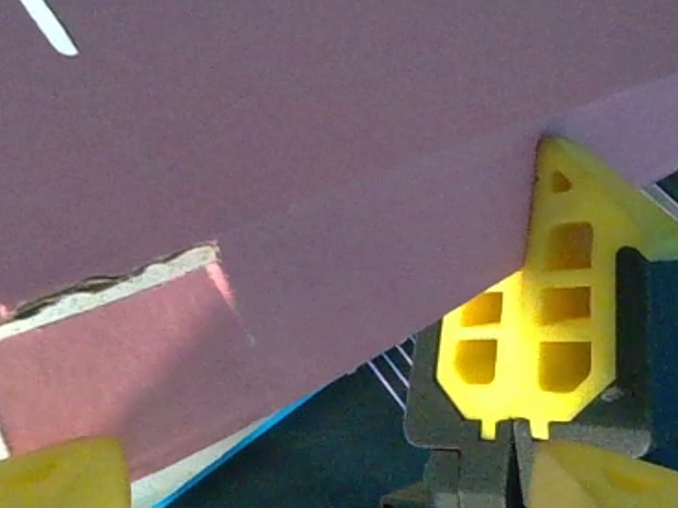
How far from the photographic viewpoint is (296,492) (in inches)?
30.88

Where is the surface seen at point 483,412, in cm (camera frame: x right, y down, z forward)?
(2.8, 3.1, 14.5)

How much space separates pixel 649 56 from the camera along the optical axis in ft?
0.64

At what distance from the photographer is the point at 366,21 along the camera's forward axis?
0.516 ft

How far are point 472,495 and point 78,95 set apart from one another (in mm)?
102

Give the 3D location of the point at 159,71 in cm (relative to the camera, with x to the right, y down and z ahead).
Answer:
(-3.1, -3.2, 12.2)

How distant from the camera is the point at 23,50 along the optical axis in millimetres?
114

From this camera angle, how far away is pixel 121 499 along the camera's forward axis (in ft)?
0.30

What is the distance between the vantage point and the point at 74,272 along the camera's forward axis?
3.61 inches

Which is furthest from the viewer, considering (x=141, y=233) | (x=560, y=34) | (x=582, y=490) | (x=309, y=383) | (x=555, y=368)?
(x=560, y=34)

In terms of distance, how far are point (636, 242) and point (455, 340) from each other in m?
0.04

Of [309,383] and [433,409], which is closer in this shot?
[309,383]

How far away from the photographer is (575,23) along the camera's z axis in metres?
0.19

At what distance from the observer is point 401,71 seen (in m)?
0.15

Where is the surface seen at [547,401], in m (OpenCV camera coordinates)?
(0.039, 0.027, 0.136)

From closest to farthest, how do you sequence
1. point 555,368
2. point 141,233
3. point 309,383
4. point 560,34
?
point 141,233 < point 309,383 < point 555,368 < point 560,34

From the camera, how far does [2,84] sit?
0.352ft

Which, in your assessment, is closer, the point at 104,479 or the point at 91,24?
the point at 104,479

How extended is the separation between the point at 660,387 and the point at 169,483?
63.7 centimetres

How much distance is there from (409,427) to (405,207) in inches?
2.02

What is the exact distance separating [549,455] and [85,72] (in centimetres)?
9.0

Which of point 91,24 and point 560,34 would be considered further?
point 560,34

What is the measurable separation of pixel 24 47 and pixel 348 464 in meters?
0.73
